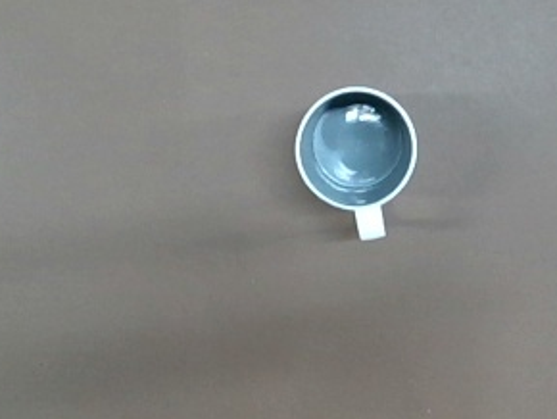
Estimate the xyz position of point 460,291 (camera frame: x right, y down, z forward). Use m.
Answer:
(0.149, 0.067, 0.598)

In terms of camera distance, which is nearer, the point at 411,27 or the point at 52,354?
the point at 411,27

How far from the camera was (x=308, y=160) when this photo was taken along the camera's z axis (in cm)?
55.7

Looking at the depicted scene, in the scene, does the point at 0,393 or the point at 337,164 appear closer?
the point at 337,164

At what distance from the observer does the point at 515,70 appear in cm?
57.0

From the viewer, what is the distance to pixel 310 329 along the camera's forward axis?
619 mm

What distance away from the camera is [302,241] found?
0.610 meters

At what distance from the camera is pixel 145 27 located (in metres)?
0.605

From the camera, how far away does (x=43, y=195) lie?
24.97 inches

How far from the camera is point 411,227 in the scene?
23.50 inches

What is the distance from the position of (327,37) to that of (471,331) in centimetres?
26.5

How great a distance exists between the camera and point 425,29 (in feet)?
1.888

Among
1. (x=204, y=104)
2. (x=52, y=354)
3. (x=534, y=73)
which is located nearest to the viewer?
(x=534, y=73)

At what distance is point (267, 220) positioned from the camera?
2.007 feet

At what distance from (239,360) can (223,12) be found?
0.932 feet

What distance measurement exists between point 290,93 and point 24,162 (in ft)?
0.748

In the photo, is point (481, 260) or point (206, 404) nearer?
point (481, 260)

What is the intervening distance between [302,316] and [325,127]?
157 mm

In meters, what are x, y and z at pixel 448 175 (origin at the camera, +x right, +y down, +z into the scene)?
(0.137, -0.027, 0.588)

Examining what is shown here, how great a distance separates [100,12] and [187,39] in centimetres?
7.2

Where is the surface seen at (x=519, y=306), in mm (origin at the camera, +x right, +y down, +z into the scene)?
(198, 80, 593)

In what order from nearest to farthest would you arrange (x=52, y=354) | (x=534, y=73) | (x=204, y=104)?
(x=534, y=73), (x=204, y=104), (x=52, y=354)

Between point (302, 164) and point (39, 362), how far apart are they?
29.8cm
